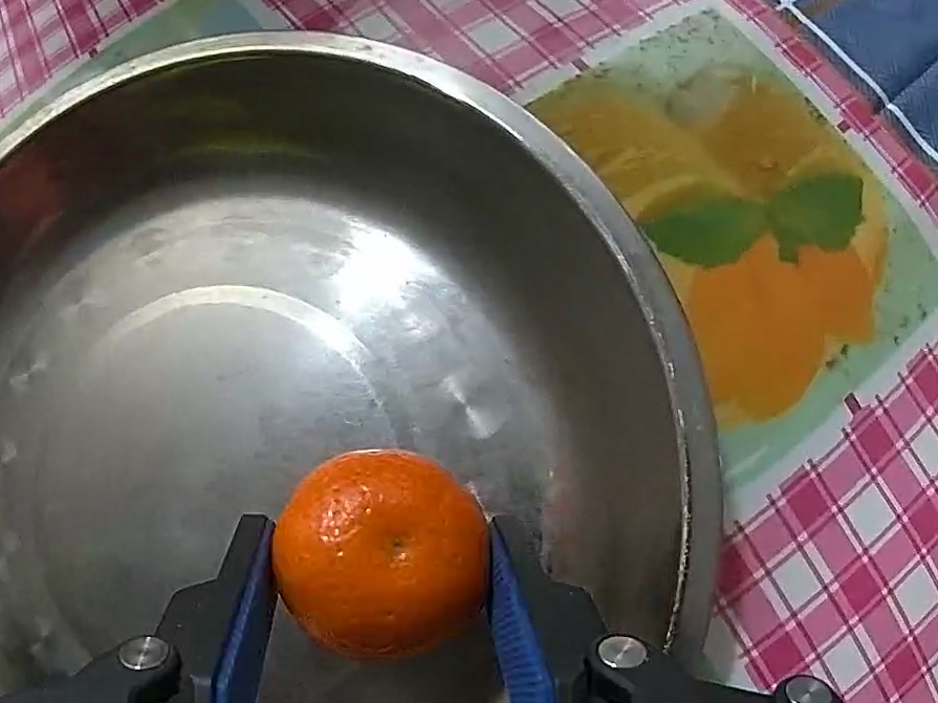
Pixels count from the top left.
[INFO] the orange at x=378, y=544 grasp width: 4 centimeters.
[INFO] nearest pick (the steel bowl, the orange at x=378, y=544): The orange.
